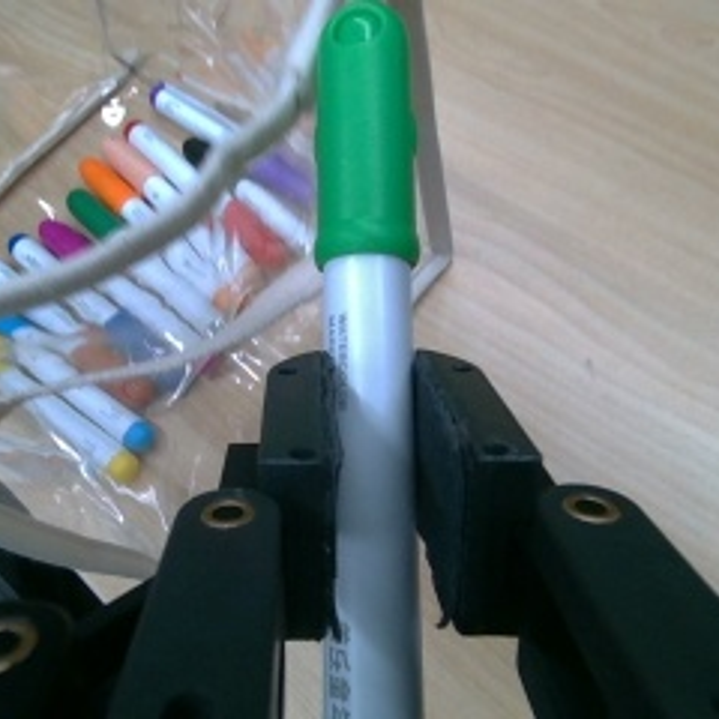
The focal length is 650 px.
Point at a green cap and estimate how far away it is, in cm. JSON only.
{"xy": [363, 130], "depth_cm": 10.7}
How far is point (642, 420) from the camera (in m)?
0.279
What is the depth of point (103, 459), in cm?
29.4
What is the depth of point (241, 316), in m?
0.325
